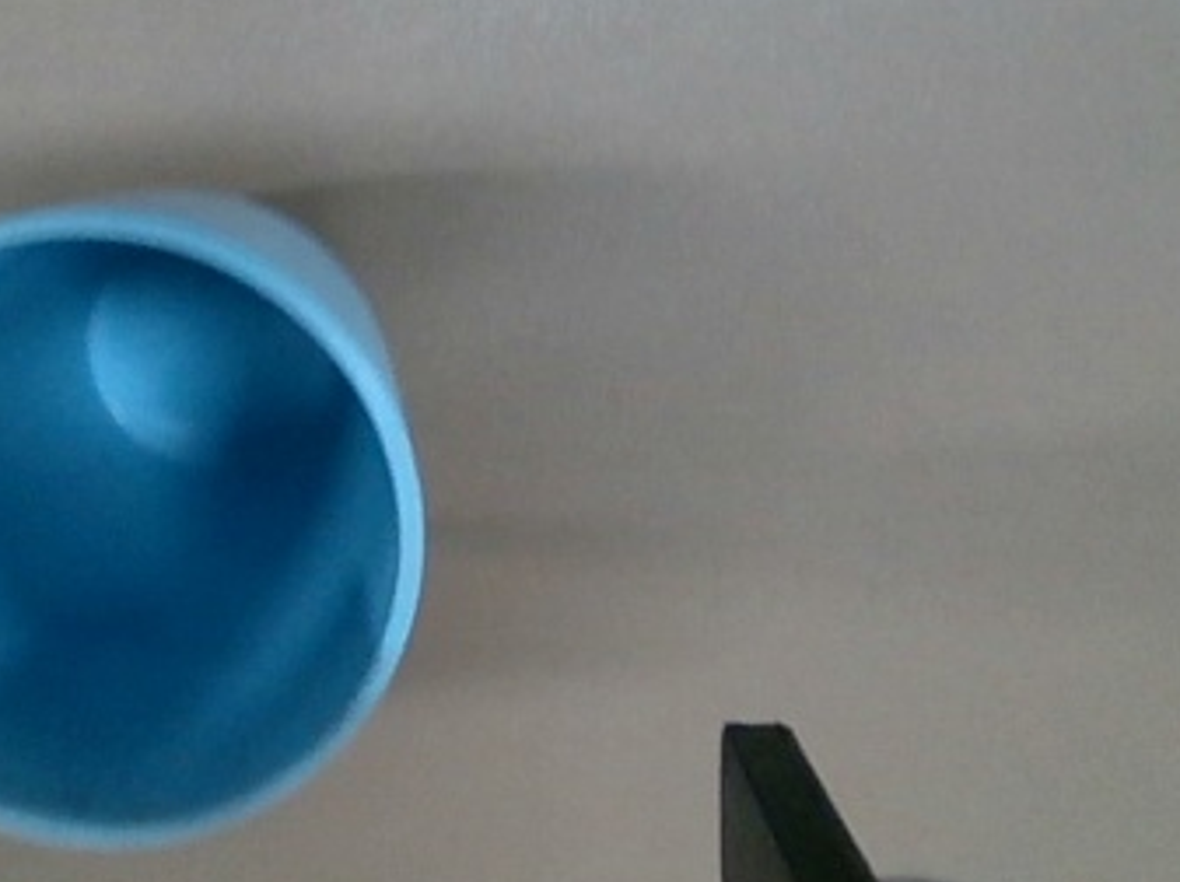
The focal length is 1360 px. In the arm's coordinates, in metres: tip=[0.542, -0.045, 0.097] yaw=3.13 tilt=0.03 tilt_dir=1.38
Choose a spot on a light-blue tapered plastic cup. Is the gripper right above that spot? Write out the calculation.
Light-blue tapered plastic cup: at (99, 484)
Going straight down, the gripper lands at: (338, 708)
Offset right in the image ≈ -0.048 m
Offset up in the image ≈ 0.007 m
Image right, in the arm's axes = (cos(yaw), sin(yaw)) = (cos(3.13), sin(3.13)) = (-1.000, 0.012)
Image up, in the arm's axes = (-sin(yaw), cos(yaw)) = (-0.012, -1.000)
Move = offset right * image right + offset up * image up = -0.048 * (-1.000, 0.012) + 0.007 * (-0.012, -1.000) = (0.048, -0.008) m
Target = tip + move = (0.542, -0.045) + (0.048, -0.008) = (0.590, -0.053) m
Distance to move = sqrt(0.048^2 + (-0.008)^2) = 0.049 m
Lined up (within 0.02 m)? 0.049 >= 0.02, so no
